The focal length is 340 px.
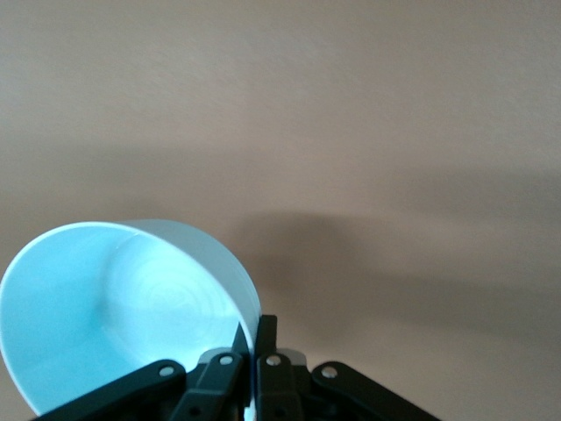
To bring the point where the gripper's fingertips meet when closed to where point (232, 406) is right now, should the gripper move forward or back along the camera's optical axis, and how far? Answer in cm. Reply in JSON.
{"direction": "back", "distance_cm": 6.3}

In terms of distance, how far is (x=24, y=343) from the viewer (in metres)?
0.151

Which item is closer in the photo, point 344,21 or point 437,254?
point 344,21

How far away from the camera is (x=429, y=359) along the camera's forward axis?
0.262m

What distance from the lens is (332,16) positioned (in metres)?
0.220

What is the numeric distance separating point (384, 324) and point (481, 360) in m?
0.075

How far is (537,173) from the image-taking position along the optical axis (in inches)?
8.45

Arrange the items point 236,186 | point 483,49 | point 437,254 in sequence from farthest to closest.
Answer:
point 236,186 > point 437,254 > point 483,49

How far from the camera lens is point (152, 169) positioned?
0.278m

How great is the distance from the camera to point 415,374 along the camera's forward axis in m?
0.268

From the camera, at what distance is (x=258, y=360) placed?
0.388 ft

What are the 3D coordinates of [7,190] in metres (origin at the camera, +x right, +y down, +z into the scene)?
(-0.262, -0.020, 0.319)

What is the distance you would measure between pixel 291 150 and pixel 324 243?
7.4 cm

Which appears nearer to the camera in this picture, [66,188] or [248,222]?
[248,222]

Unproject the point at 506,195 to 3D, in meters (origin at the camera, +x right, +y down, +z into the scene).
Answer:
(0.148, -0.011, 0.222)

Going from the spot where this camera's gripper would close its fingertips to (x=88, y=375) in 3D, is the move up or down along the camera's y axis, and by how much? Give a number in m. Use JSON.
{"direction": "down", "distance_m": 0.024}

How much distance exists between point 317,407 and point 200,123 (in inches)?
8.39

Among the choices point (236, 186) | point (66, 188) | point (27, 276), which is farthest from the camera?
point (66, 188)

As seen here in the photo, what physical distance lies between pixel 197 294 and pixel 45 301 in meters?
0.069

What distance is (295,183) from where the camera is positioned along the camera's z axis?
25.3 centimetres

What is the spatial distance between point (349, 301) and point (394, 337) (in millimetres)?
45

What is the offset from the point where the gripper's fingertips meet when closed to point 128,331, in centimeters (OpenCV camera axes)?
(-7.4, 0.6, 2.0)

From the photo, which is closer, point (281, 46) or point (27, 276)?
point (27, 276)

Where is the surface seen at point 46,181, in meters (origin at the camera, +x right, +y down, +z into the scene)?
(-0.214, -0.028, 0.305)

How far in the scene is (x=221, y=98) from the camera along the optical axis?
0.251 m

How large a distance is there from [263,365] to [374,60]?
19.6 cm

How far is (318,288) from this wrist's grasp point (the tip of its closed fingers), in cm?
11.2
